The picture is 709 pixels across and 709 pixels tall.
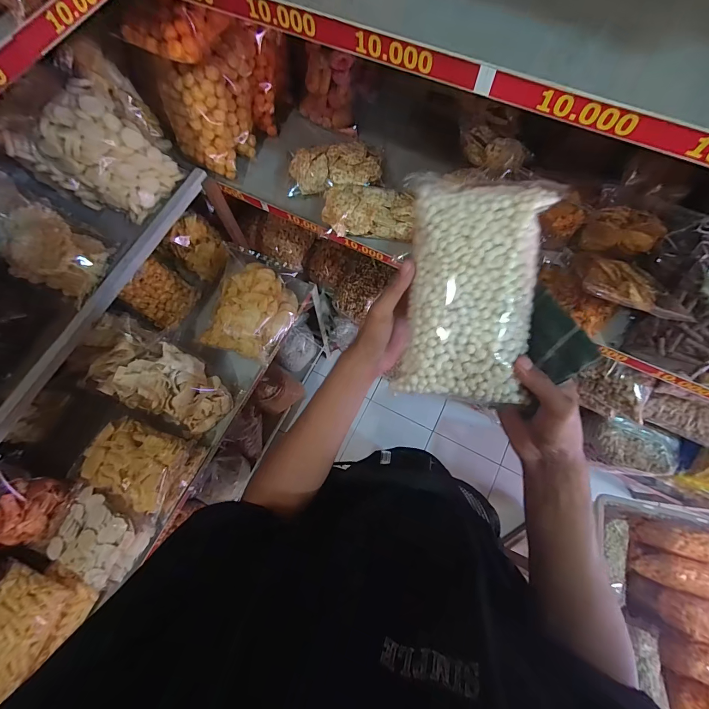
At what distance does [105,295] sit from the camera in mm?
638

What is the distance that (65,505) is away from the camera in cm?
76.4

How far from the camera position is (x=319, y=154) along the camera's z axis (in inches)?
27.91

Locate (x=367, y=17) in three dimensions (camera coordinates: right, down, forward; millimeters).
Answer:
(15, -391, 395)

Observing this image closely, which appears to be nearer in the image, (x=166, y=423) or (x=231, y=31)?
(x=231, y=31)

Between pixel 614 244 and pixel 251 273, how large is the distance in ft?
2.441

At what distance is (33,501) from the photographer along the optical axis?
717mm

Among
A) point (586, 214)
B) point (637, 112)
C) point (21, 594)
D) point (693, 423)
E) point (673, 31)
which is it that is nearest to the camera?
point (637, 112)

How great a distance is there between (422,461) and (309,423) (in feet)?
0.724

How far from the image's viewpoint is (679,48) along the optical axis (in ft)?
1.128

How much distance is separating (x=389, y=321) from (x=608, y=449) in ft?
3.042

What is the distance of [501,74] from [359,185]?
1.274 ft

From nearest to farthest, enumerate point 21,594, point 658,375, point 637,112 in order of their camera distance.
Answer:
point 637,112 → point 658,375 → point 21,594

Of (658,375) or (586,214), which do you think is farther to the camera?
(658,375)

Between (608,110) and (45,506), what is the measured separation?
1.138 metres

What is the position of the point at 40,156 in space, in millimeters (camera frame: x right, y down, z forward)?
(-556, -352, 604)

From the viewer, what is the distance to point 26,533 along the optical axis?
71.4 centimetres

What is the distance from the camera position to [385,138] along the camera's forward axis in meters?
0.853

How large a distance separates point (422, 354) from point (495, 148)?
0.485 metres

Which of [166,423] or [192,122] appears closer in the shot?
[192,122]

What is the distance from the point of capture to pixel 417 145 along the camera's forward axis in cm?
85.9

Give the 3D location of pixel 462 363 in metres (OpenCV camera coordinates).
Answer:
(0.099, 0.008, 0.313)

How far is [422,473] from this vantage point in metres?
0.492
